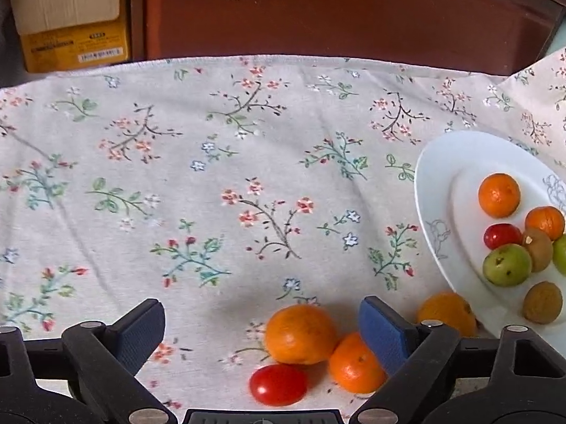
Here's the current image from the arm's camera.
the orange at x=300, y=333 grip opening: 3.5 centimeters.
